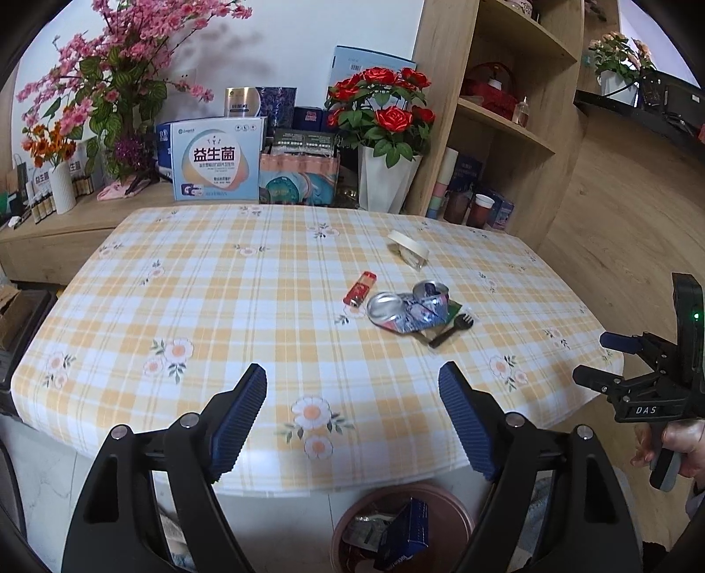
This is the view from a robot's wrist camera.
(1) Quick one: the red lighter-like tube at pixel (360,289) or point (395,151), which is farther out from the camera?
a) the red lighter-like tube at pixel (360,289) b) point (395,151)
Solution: b)
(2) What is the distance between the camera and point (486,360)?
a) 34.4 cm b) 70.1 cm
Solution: a)
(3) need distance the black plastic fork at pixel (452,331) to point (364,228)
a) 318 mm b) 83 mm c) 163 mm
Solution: a)
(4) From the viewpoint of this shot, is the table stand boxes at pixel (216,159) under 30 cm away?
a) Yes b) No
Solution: b)
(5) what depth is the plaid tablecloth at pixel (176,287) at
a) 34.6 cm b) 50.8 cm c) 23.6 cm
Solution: a)
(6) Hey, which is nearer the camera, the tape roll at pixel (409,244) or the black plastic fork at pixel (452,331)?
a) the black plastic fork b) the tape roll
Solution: a)
